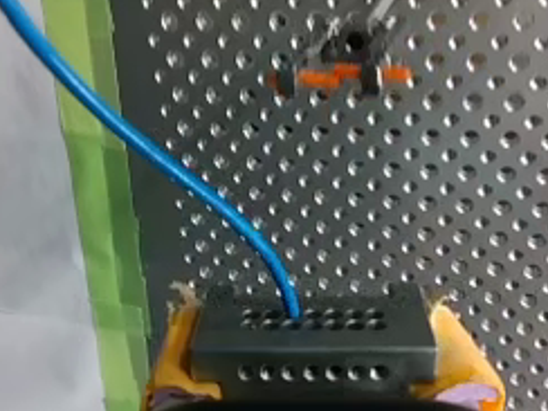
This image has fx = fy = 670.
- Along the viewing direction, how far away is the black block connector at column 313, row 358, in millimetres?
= 115
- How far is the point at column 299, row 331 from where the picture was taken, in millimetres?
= 121
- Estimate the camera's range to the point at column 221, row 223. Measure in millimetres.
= 420
